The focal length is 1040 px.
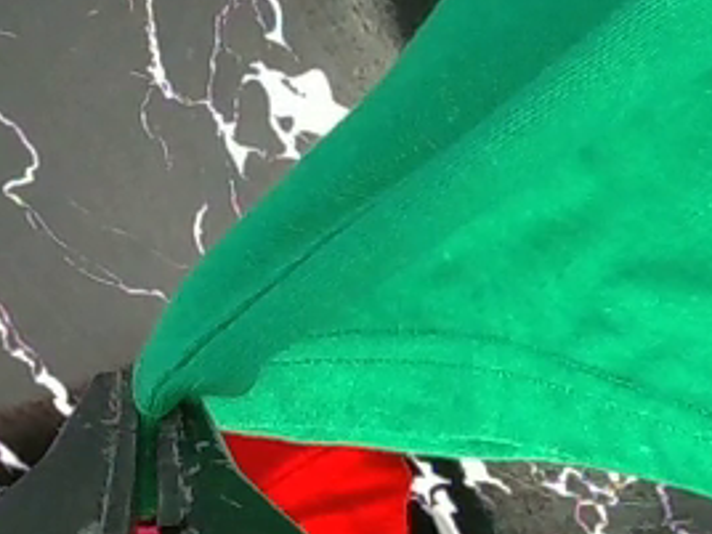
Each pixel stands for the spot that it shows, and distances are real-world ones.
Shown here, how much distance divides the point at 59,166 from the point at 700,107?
161 mm

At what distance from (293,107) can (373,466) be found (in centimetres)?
9.2

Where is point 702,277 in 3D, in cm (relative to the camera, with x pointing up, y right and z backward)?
(-0.2, 7.2, -23.5)

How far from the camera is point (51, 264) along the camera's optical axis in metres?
0.297

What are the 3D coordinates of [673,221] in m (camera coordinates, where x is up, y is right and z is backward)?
(0.009, 0.064, -0.229)

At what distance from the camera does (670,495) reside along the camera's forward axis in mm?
285

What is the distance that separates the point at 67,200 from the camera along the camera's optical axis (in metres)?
0.285

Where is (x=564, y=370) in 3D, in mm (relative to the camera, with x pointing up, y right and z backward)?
(-24, 46, -247)

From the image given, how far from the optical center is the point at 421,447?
27.1 centimetres

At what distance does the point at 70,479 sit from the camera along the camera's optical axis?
0.330ft

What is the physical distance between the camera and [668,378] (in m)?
0.249

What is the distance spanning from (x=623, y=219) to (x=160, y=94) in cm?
11.5

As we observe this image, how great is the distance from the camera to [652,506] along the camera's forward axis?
28.8cm

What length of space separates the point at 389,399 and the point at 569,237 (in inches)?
2.30

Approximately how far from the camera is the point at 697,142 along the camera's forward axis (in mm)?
220

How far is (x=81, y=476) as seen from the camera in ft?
0.332

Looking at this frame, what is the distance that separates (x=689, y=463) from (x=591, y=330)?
0.046 m

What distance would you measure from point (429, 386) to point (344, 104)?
0.070 m
